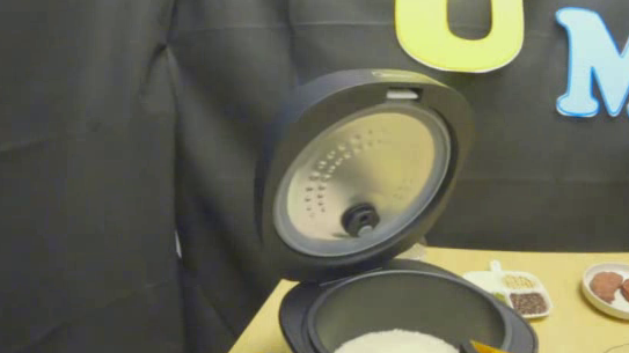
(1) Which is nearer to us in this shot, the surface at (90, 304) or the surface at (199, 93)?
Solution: The nearer one is the surface at (90, 304).
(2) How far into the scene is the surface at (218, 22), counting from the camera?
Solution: 83.1 cm.
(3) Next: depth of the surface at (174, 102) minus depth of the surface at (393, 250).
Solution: Looks like 39.8 cm.
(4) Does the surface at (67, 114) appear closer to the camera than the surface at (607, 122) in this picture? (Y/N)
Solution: Y
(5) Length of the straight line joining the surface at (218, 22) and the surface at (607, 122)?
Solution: 104.0 cm
